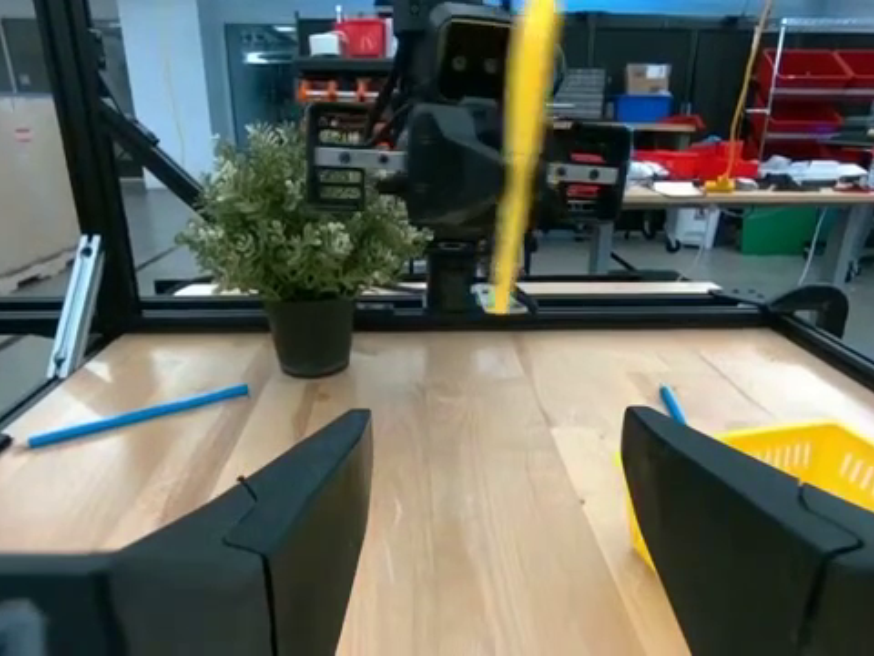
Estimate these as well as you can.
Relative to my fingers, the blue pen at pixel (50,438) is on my left.
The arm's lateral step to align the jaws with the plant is 5 inches left.
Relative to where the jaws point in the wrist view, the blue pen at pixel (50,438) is 7 inches down.
